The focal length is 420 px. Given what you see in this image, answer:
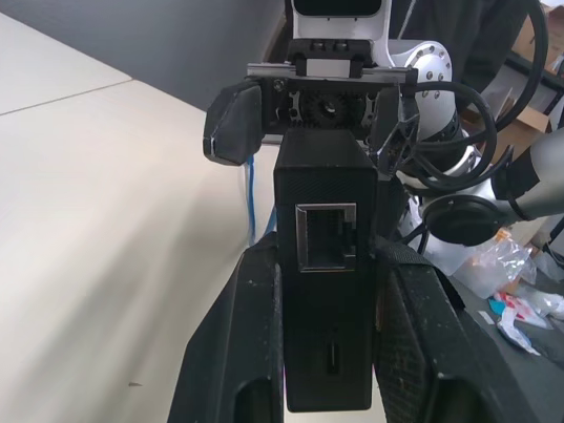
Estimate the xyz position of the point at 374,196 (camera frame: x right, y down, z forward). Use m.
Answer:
(0.018, -0.003, 0.081)

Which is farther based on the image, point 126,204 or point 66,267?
point 126,204

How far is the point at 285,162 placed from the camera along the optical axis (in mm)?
84

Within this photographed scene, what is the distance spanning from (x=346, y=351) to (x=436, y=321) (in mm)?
27

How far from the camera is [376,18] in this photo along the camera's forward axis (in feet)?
0.607

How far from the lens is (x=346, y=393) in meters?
0.089

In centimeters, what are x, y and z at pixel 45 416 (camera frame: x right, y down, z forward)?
(-11.1, 9.7, 19.4)

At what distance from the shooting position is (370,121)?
0.182 m

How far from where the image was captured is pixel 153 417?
21.4 cm

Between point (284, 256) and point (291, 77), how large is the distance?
123 mm

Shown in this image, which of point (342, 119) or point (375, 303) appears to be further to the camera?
point (342, 119)

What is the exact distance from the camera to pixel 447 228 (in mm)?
372

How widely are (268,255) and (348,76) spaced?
4.93 inches

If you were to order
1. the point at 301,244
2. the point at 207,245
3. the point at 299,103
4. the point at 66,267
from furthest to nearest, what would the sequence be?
the point at 207,245 > the point at 66,267 > the point at 299,103 > the point at 301,244

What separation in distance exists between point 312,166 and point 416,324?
35mm

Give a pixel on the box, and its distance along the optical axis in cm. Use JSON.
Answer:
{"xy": [324, 305], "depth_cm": 8.4}

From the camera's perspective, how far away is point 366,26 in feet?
0.618

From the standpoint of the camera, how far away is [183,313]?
0.931ft
